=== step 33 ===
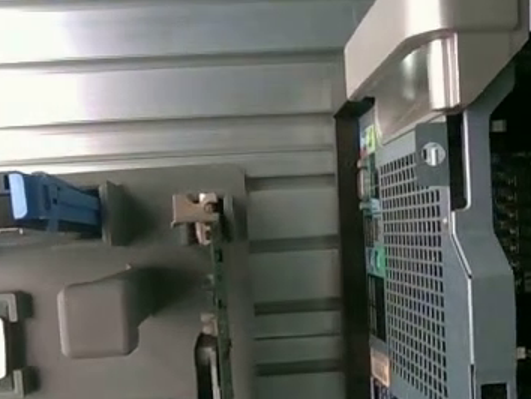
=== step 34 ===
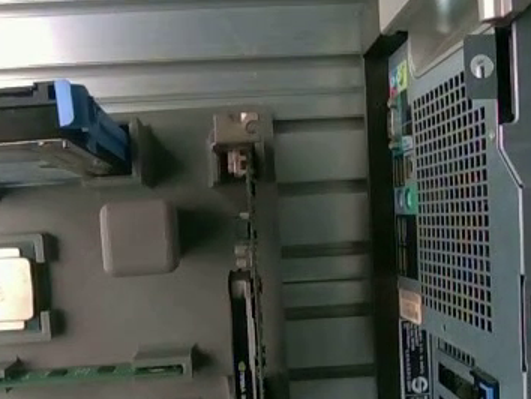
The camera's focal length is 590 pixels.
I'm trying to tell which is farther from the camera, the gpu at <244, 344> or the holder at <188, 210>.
holder

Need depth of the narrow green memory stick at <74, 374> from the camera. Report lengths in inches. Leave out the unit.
14

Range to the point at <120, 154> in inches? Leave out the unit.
12

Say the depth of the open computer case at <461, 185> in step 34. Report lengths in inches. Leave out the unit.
11

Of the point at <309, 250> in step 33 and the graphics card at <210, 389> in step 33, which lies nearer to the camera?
graphics card at <210, 389> in step 33

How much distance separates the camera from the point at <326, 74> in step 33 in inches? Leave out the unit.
15

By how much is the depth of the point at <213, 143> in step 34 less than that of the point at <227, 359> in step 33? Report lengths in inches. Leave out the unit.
2

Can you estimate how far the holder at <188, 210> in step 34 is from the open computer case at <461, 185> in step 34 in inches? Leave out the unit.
7

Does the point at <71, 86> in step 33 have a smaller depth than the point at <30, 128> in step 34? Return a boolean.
false

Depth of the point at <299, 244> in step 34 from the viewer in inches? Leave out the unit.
15

